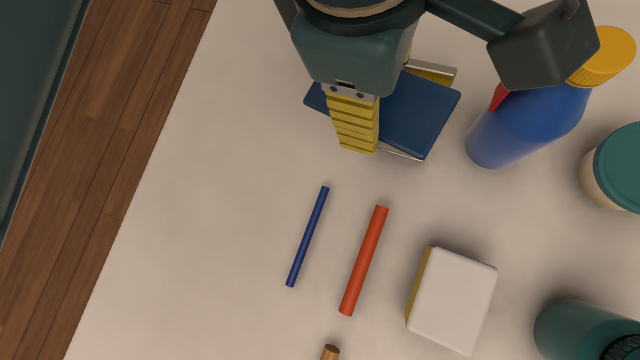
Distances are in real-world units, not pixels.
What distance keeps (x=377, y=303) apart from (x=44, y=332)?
5.797 ft

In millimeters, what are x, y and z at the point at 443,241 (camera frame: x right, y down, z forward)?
(152, 76, 360)

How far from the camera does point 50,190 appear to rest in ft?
4.915

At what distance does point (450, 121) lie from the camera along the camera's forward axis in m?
0.382

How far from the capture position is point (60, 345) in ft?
4.352

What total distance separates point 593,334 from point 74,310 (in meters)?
1.806

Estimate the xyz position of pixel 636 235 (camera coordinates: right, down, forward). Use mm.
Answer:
(343, 60, 317)

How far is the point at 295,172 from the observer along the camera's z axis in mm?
419

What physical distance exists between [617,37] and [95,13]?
2.229 m

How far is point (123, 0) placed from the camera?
63.48 inches

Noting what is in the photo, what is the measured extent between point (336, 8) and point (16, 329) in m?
2.092

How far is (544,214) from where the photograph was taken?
0.340 m

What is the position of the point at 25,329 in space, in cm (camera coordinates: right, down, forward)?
(-139.6, 70.9, 138.6)

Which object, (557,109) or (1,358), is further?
(1,358)

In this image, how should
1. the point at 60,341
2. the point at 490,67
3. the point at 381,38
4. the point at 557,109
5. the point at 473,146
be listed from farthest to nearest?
the point at 60,341
the point at 490,67
the point at 473,146
the point at 557,109
the point at 381,38

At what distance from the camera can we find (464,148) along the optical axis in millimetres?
373

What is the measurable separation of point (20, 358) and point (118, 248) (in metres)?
1.578

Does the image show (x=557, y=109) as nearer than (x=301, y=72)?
Yes

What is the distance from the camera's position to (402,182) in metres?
0.383

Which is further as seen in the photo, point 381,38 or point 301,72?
point 301,72

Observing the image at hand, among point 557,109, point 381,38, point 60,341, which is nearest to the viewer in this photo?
point 381,38

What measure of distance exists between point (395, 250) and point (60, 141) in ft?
6.220

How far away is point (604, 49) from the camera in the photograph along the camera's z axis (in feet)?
0.571
